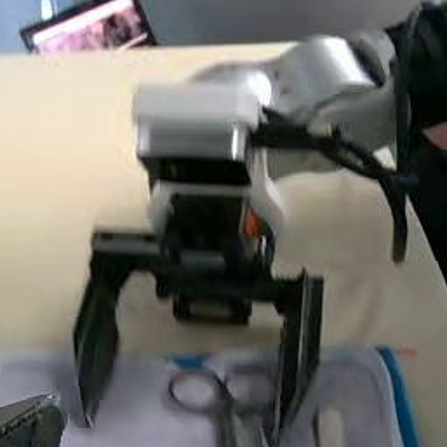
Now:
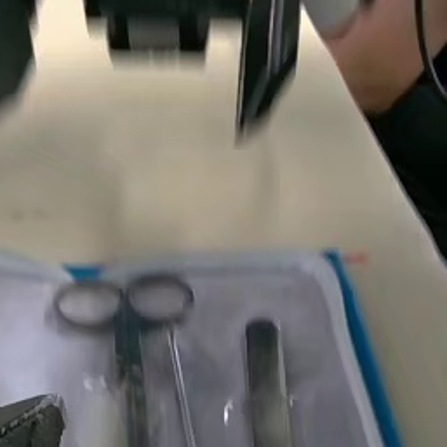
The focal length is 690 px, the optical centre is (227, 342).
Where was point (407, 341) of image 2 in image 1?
[445, 425]
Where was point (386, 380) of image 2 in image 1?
out of view
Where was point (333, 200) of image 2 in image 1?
[387, 298]
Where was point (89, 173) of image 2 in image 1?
hidden
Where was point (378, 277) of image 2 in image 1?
[423, 369]
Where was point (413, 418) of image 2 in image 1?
out of view
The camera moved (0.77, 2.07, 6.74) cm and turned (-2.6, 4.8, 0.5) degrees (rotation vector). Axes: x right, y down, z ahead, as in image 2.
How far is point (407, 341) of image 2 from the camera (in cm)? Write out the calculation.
Match in image 1: (445, 425)
Lens distortion: small
With the camera's turn undone = (445, 425) rotated by (2.6, -4.8, -0.5) degrees = (383, 390)
Disparity in y = 390 - 341 = 49 px
Pixels from centre = 390 - 342 = 48 px
Depth = (focal length * move down - pixels from centre * move ahead) / disparity = (690 * 2.07 - 48 * 6.74) / 49 = (1428.3 - 323.52) / 49 = 1104.78 / 49 = 22.5 cm
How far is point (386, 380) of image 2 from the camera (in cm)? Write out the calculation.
Match in image 1: out of view, so can't triangulate
Estimated depth ~ 20.6 cm
